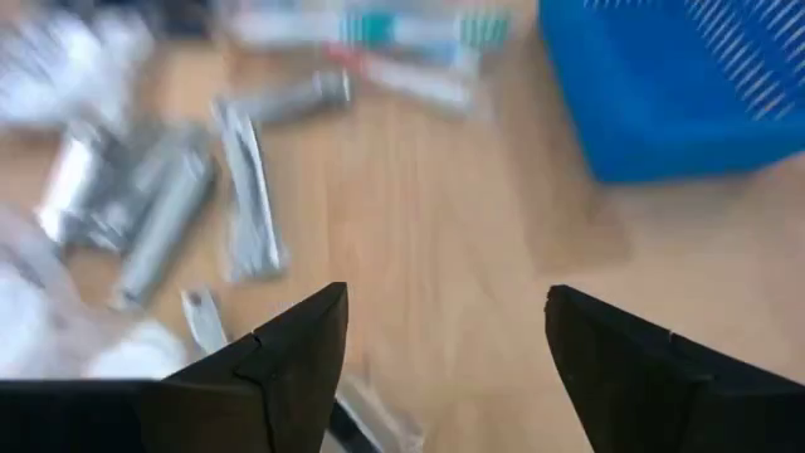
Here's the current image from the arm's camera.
To face the sticks seen at 376,30 head-on, the hand should translate 1.0in left and 3.1in up.
To center on the silvery packets seen at 165,215, the arm must translate left.
The fingertips would come level with the sticks seen at 376,30 after a forward move of 6.2in.
